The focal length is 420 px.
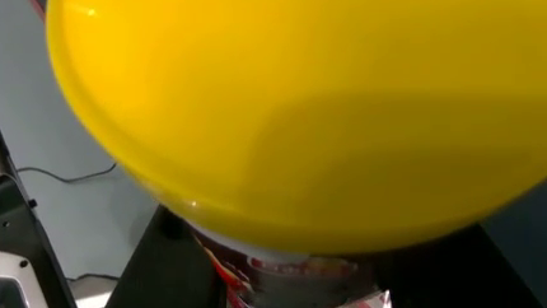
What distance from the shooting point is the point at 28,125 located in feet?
4.650

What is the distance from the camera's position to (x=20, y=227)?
42.7 centimetres

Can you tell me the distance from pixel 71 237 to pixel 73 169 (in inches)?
9.04

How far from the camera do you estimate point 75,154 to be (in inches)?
54.24

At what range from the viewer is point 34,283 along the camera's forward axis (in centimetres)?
40.1

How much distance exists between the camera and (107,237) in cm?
122.7

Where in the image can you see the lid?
(337,66)

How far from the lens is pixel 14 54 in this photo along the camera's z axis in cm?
156.9

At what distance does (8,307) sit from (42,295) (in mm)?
32

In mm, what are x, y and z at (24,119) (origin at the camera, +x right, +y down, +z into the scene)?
(-864, -121, 1431)

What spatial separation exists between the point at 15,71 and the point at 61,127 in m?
0.333

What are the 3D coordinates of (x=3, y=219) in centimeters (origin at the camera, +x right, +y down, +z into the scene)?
(-27.7, 6.7, 42.7)

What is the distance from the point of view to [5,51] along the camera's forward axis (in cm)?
157.2

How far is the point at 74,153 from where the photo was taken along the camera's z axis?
1.377 metres

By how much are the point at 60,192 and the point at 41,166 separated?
0.423 feet
